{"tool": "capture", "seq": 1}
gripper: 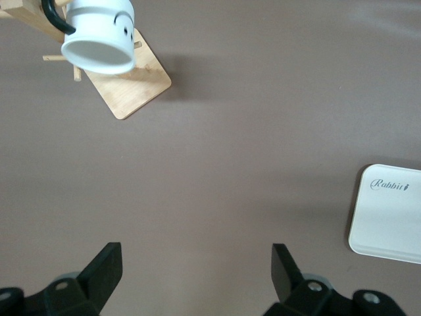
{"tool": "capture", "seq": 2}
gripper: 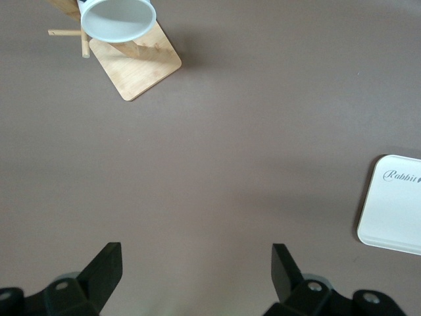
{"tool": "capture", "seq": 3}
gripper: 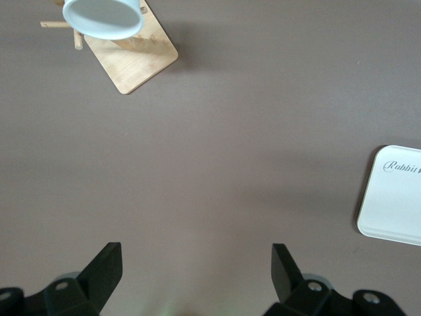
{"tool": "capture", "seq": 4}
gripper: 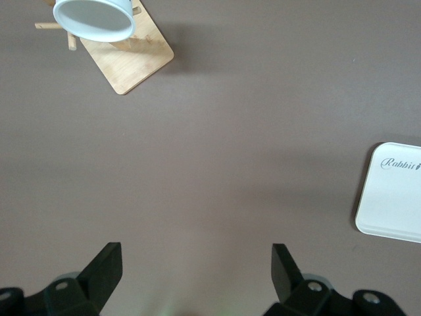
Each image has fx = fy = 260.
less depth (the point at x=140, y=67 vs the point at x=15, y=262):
point at x=140, y=67
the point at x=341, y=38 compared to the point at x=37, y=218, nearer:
point at x=341, y=38
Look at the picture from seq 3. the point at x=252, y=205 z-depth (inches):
24.3
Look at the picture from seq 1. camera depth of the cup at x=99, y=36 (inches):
12.1
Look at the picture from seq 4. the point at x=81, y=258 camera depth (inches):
26.3
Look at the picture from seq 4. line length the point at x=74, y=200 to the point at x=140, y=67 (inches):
14.6
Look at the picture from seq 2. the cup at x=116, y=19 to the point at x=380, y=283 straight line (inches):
30.9
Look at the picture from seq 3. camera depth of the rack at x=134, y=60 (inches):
22.4
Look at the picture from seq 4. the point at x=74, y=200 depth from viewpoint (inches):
25.4
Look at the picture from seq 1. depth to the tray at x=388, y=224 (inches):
24.0
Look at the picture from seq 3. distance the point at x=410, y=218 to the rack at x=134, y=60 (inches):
29.1
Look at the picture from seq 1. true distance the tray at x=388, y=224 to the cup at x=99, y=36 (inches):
27.8
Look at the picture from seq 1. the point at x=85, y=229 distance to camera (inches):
25.5
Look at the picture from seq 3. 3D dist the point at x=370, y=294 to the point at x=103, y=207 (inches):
25.3
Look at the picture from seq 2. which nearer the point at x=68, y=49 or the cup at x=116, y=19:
cup at x=116, y=19
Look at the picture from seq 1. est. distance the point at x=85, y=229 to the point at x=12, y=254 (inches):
8.3
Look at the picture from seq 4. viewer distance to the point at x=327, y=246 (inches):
24.5
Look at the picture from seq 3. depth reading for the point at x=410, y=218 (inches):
23.5
